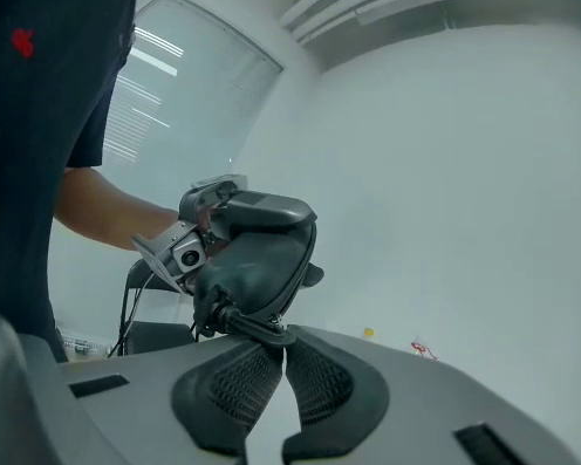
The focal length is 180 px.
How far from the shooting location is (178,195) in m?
1.031

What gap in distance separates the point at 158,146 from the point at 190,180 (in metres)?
0.303

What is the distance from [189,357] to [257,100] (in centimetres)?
154.0

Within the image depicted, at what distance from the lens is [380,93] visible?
778 millimetres

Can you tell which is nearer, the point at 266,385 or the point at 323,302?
the point at 266,385

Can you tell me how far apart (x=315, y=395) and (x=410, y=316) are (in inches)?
19.65

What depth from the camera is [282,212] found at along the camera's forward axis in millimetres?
133

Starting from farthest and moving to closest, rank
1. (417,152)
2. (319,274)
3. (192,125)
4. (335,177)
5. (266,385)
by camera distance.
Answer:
1. (192,125)
2. (335,177)
3. (417,152)
4. (319,274)
5. (266,385)

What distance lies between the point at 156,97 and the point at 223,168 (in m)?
0.662

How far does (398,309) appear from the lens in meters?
0.446

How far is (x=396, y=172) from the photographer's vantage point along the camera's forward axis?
591 mm

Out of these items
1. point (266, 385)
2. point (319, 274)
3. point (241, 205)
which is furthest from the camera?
point (319, 274)

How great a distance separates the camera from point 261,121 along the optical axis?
1.191 m

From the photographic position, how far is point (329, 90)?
3.718ft

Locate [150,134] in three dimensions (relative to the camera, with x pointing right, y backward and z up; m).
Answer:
(-0.870, -0.851, 0.625)

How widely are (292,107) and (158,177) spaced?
3.755ft

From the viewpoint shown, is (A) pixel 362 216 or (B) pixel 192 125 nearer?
(A) pixel 362 216

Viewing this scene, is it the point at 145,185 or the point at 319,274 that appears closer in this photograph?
the point at 319,274

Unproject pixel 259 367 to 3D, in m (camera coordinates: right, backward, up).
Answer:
(-0.017, -0.080, -0.073)

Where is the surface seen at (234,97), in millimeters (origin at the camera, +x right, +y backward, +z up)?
(-396, -1071, 975)

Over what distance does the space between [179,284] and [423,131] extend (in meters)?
0.875

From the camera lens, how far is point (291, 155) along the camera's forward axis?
1135 millimetres

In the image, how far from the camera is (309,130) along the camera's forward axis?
110.0 centimetres
